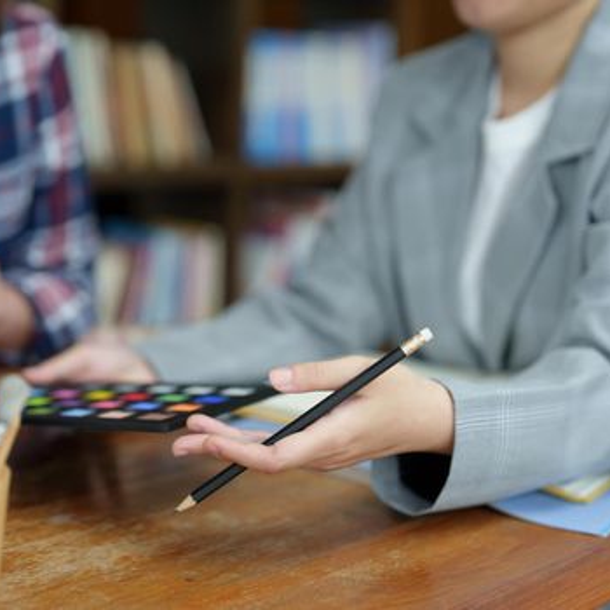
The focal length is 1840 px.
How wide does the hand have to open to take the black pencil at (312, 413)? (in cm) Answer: 0.8 cm
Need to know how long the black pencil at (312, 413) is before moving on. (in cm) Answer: 17.8 cm
